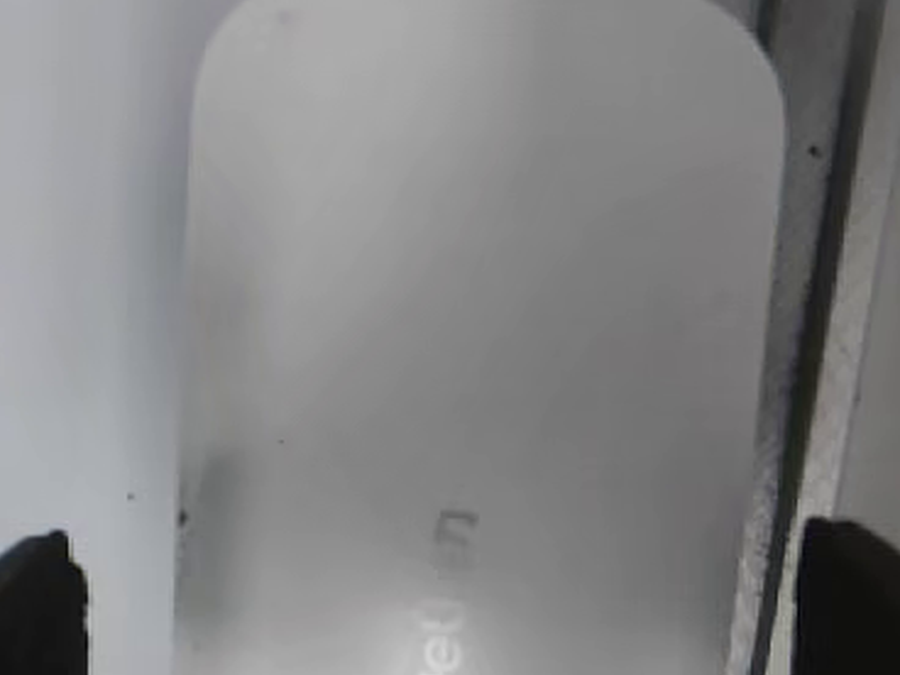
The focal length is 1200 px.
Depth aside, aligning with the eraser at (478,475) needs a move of 5 millimetres right and 4 millimetres up.
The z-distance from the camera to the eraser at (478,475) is 137 millimetres.
